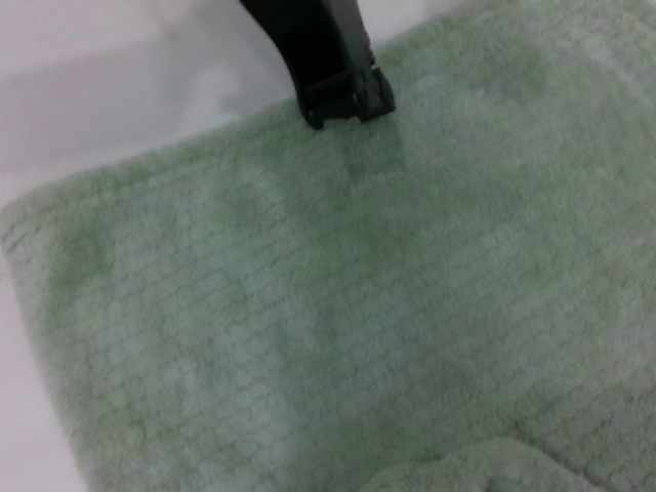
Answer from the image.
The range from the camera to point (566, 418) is 27.4 cm.
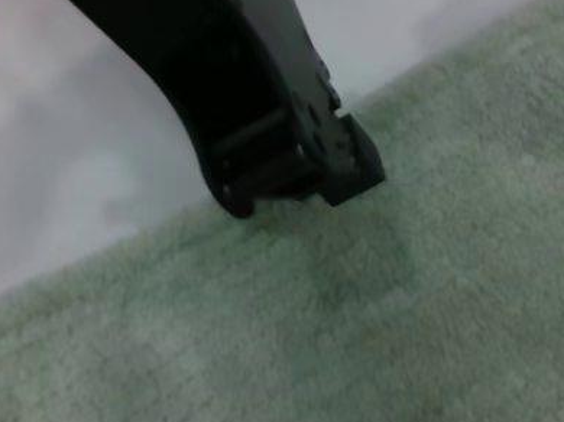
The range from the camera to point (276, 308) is 25.5 cm.
